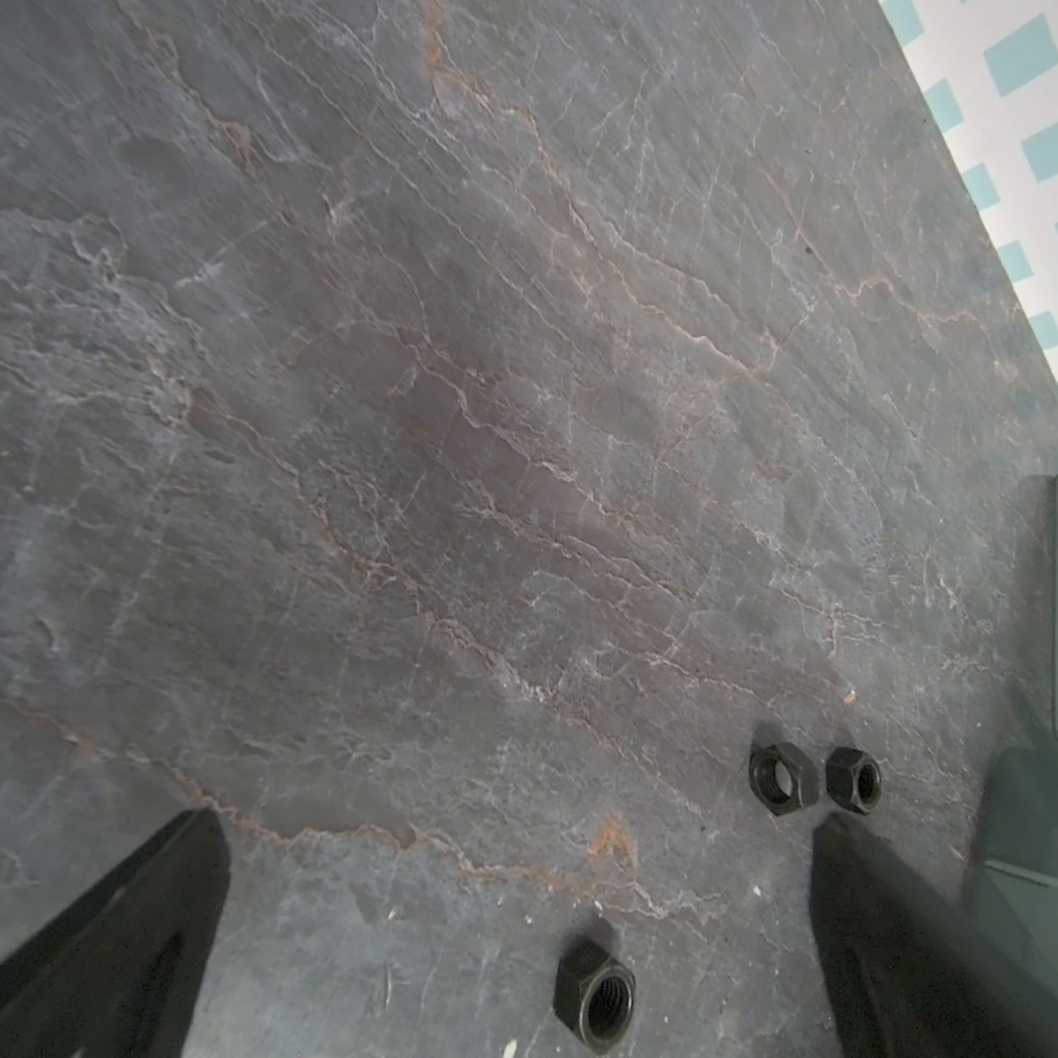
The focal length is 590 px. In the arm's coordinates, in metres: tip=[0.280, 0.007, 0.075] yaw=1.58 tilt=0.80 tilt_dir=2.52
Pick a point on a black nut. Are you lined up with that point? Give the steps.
Black nut: pixel (596, 982)
Spot straight below the gripper: (366, 761)
Error right in the picture: about 0.063 m
Error up in the picture: about -0.061 m
Picture right, in the arm's axes = (cos(yaw), sin(yaw)) = (cos(1.58), sin(1.58)) = (-0.009, 1.000)
Picture up, in the arm's axes = (-sin(yaw), cos(yaw)) = (-1.000, -0.009)
Move = error right * picture right + error up * picture up = 0.063 * (-0.009, 1.000) + (-0.061) * (-1.000, -0.009) = (0.060, 0.064) m
Target = tip + move = (0.280, 0.007) + (0.060, 0.064) = (0.340, 0.071) m
Length of the move = sqrt(0.060^2 + 0.064^2) = 0.088 m
Lined up (within 0.02 m)? 0.088 >= 0.02, so no
